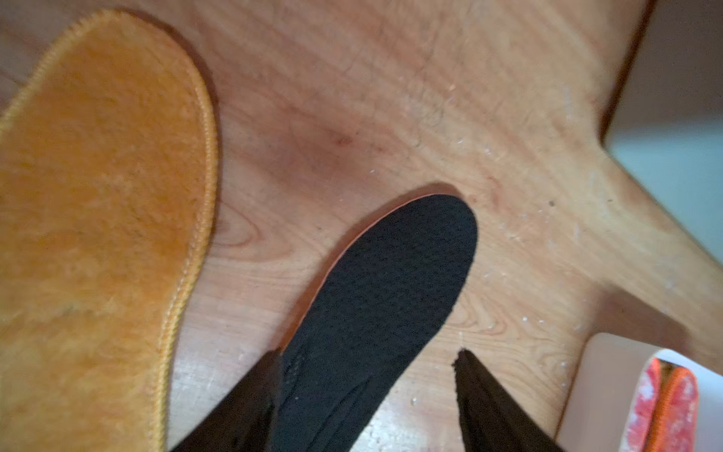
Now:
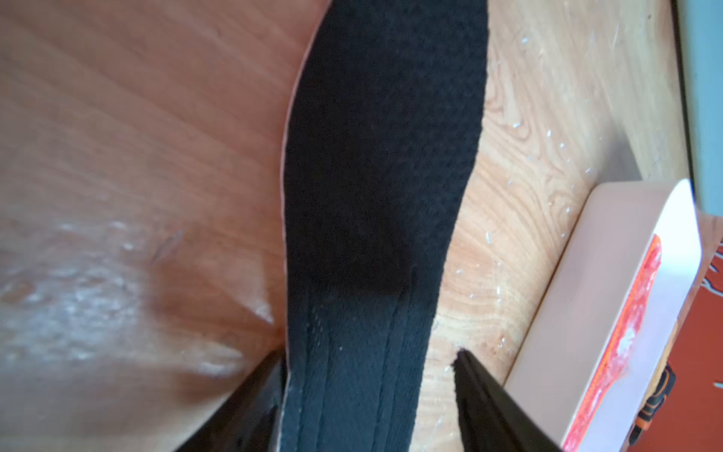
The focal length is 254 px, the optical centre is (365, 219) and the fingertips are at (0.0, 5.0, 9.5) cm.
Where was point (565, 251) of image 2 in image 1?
[570, 397]
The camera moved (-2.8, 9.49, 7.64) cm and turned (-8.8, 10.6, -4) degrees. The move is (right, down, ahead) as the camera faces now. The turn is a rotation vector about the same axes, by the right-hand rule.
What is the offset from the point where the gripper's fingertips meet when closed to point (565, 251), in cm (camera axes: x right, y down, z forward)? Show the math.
In image 1: (570, 397)
Lens distortion: small, but non-square pixels can throw off triangulation
Depth by eye ~ 18.8 cm
Right of the camera = (x - centre x) * depth / focal length = (565 - 365) * 18.8 / 254 = 14.8 cm
Down from the camera = (y - centre y) * depth / focal length = (251 - 219) * 18.8 / 254 = 2.4 cm
Offset = (right, down, depth) - fingertips = (14.8, 2.4, 18.8) - (0.0, 5.0, 9.5) = (14.8, -2.6, 9.3) cm
Is that point where the fingertips would close? no
